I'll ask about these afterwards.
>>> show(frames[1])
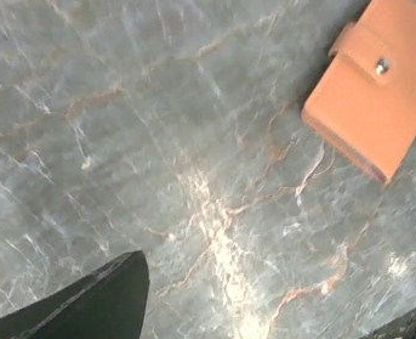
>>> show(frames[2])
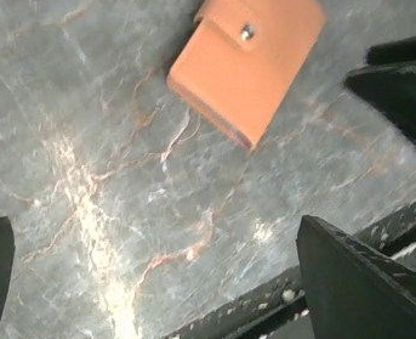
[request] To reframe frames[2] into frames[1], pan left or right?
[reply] left
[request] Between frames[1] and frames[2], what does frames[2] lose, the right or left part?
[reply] left
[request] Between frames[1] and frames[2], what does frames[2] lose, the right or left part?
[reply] left
